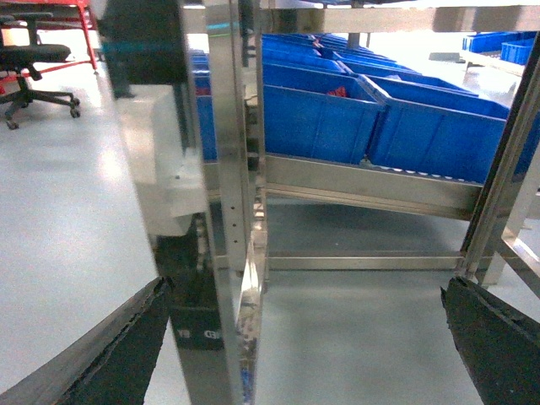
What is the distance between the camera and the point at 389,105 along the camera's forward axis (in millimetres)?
795

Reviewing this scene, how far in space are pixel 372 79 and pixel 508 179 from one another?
52.3 cm

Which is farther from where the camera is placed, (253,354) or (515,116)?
(515,116)

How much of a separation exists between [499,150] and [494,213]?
0.144 m

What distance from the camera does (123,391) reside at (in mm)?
78

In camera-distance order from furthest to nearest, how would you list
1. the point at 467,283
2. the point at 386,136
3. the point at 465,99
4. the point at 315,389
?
the point at 465,99 → the point at 386,136 → the point at 315,389 → the point at 467,283

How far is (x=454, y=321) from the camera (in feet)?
0.311

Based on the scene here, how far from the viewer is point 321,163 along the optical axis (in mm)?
817

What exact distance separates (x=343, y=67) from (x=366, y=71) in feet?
0.557

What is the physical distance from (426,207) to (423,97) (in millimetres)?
437

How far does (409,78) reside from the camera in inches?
57.20

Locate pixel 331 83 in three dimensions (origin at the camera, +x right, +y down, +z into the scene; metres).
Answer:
(0.178, -0.400, 1.074)

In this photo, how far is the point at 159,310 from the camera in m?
0.094

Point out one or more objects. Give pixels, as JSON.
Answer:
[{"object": "rack post", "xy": [229, 210]}]

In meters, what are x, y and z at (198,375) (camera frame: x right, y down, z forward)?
(-0.058, 0.126, 0.257)

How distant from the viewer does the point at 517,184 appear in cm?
72.5

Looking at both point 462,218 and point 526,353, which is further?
point 462,218

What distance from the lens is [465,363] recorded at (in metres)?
0.091
